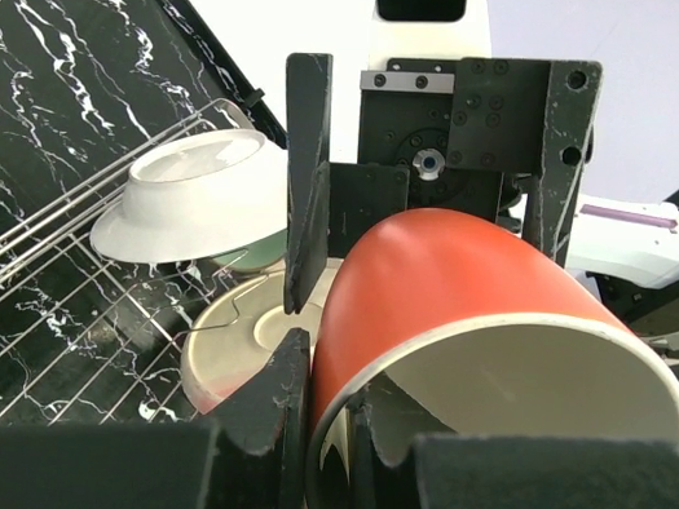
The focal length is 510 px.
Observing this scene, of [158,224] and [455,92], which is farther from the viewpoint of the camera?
[158,224]

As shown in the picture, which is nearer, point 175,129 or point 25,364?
point 25,364

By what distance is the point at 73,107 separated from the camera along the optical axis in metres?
0.50

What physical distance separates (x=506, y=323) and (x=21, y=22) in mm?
581

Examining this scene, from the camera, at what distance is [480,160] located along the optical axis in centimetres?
23.9

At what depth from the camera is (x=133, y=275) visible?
48.6 centimetres

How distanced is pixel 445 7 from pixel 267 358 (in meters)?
0.29

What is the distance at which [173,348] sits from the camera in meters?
0.49

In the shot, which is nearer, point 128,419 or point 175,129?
point 128,419

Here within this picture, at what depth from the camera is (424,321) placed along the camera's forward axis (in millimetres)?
96

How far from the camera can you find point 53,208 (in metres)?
0.45

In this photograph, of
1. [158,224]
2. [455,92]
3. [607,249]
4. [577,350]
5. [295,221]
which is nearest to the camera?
[577,350]

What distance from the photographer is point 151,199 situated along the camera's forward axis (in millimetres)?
377

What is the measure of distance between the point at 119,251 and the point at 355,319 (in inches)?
11.96

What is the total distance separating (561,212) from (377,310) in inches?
4.79

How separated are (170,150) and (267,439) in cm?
41.8

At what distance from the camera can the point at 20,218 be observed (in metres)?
0.42

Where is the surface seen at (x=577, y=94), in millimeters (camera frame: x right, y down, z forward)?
(99, -66, 210)

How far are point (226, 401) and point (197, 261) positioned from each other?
1.583 ft

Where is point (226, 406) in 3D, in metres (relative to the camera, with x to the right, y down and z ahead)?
(-0.020, 0.027, 0.087)

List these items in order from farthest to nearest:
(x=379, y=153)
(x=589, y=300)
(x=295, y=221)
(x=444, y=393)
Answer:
(x=379, y=153), (x=295, y=221), (x=444, y=393), (x=589, y=300)

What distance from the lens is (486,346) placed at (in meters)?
0.15

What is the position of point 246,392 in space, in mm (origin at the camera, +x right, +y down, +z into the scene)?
(-17, 26, 94)
